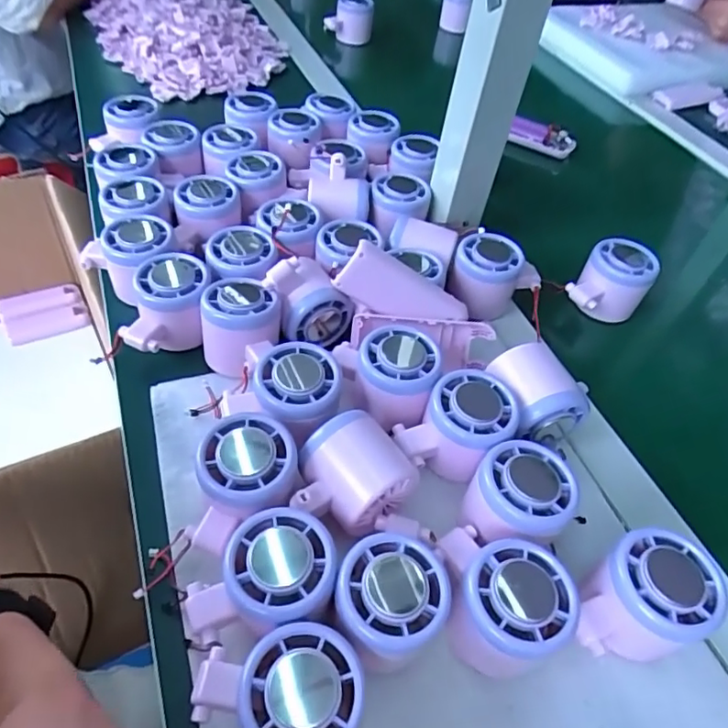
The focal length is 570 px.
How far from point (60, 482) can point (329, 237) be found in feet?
0.988

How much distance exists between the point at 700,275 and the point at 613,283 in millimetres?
396

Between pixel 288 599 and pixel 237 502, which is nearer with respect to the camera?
pixel 288 599

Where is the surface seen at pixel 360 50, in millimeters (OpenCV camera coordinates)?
(-6, -497, 888)

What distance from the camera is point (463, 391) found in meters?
0.362

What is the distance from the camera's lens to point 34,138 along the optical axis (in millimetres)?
1011

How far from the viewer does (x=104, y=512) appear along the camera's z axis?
0.480 m

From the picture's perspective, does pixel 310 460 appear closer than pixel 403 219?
Yes

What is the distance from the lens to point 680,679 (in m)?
0.313

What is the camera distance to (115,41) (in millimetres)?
792

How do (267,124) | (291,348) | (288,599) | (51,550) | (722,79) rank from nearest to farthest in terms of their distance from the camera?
(288,599), (291,348), (51,550), (267,124), (722,79)

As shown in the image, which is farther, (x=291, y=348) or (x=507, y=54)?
(x=507, y=54)

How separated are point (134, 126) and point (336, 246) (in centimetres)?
27.9

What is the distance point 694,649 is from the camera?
0.321 metres

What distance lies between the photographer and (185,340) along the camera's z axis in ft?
1.393

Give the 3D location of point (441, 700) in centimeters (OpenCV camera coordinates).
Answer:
(3.9, 17.0, 29.2)

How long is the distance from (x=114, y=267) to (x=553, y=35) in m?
0.719

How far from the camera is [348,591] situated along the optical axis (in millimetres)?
277

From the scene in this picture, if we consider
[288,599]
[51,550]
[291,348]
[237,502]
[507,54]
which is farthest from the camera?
[51,550]

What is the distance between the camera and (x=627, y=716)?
0.300 meters

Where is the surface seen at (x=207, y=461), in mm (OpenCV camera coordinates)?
(-86, 53, 309)

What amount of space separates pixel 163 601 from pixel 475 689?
0.571 feet

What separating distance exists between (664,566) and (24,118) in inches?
45.82
